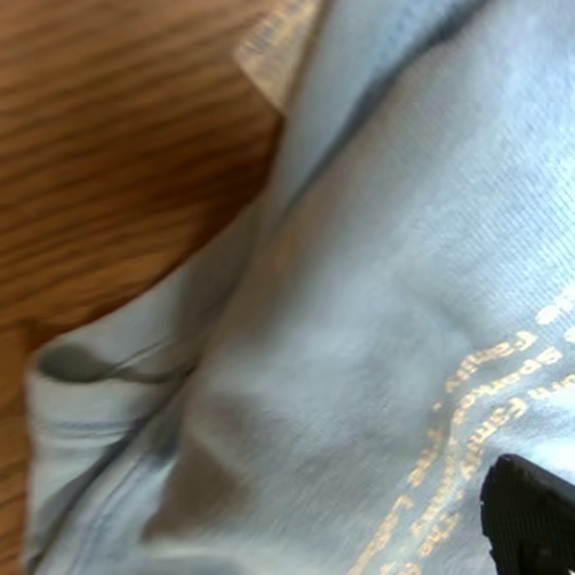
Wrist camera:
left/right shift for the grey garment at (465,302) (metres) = right by 0.048
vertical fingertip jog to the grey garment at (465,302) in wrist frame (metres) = up by 0.021
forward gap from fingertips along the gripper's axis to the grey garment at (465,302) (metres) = 0.027
